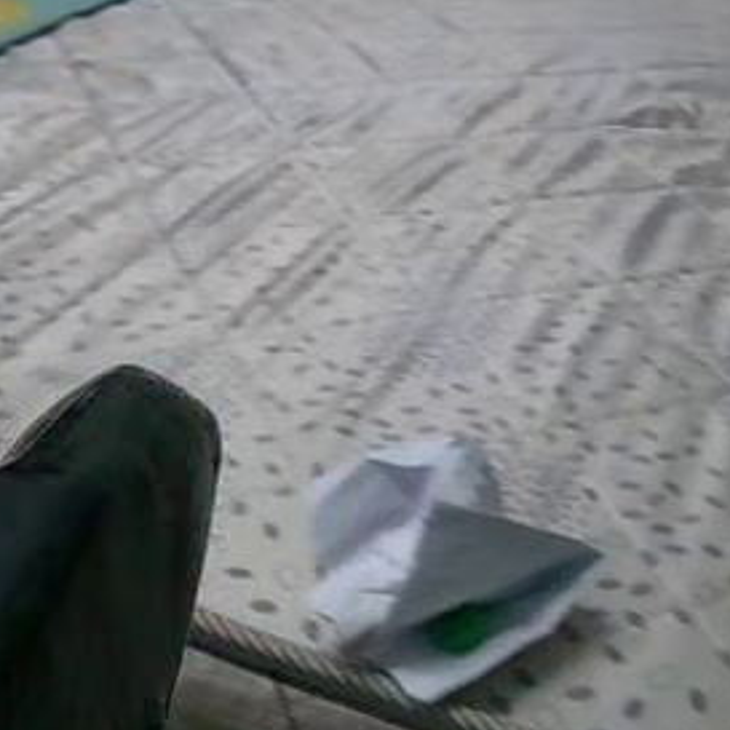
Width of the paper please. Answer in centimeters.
about 8.5 centimeters
